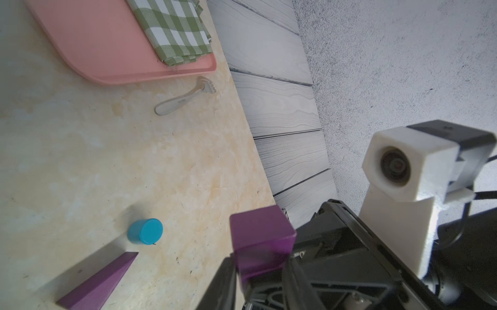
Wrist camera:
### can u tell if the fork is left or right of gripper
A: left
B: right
A

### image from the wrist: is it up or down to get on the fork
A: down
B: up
B

